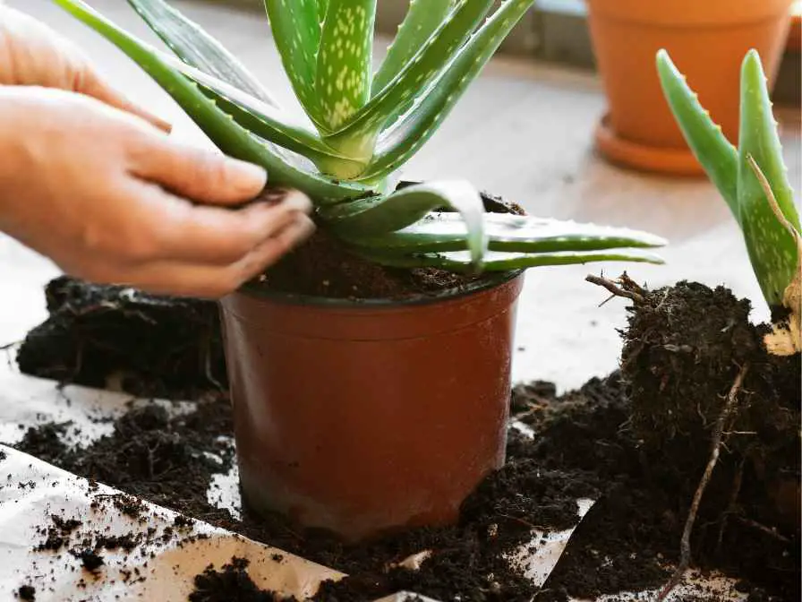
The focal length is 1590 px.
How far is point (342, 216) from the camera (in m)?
0.683
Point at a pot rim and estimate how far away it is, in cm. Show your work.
Location: (384, 303)
Endpoints: (236, 292), (526, 268)
Size in pixels = sqrt((526 - 236)^2 + (292 - 268)^2) = 291 px
Actual size ≈ 12.4 cm
Distance from the camera = focal length * actual size / size in pixels = 1590 * 12.4 / 291 = 67.8 cm
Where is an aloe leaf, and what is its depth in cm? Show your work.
Location: (506, 236)
Endpoints: (342, 236), (664, 242)
Size in pixels = sqrt((664 - 342)^2 + (242 - 236)^2) = 322 px
Actual size ≈ 13.3 cm
Distance from the camera = focal length * actual size / size in pixels = 1590 * 13.3 / 322 = 65.7 cm
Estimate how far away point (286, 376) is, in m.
0.696
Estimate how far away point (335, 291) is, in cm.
69.0
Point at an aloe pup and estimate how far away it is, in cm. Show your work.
Location: (748, 187)
Endpoints: (662, 50), (799, 348)
Size in pixels = sqrt((799 - 662)^2 + (348 - 50)^2) = 328 px
Actual size ≈ 14.8 cm
Distance from the camera = focal length * actual size / size in pixels = 1590 * 14.8 / 328 = 71.7 cm
